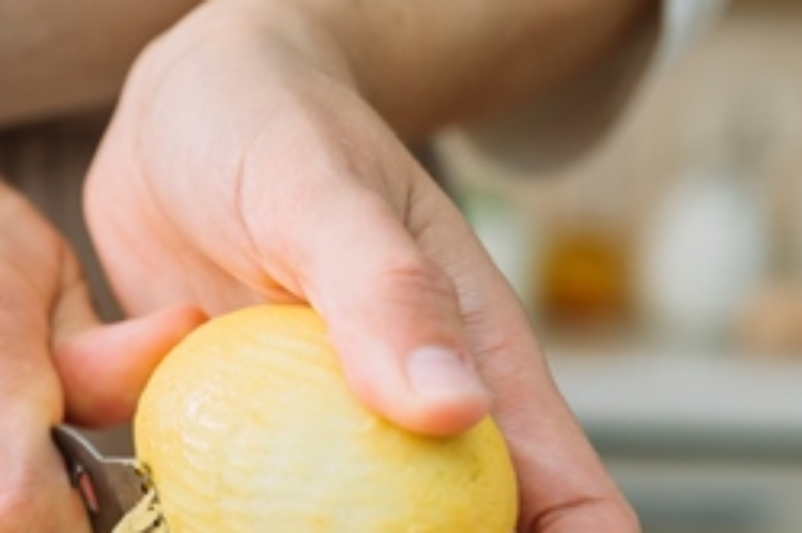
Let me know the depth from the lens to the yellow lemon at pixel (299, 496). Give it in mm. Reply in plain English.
Roughly 578 mm from the viewpoint.
